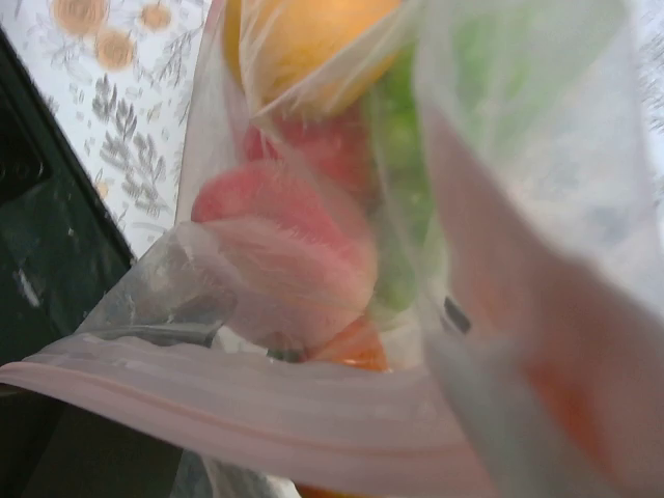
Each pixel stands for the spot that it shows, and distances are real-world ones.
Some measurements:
The vector from the spot at pixel (x=202, y=52) to the spot at pixel (x=108, y=273) has a length of 0.174 metres.
The z-distance from the camera to the spot at pixel (x=108, y=273) is 0.288 metres.
Of the spot at pixel (x=202, y=52) and the spot at pixel (x=139, y=440), the one sitting further away is the spot at pixel (x=202, y=52).
The Euclidean distance from the spot at pixel (x=209, y=470) to the spot at pixel (x=617, y=103) measures 0.395 metres.
In this image, the depth of the spot at pixel (x=209, y=470) is roughly 0.278 metres.
The camera sees the spot at pixel (x=46, y=282) at a depth of 0.286 metres.
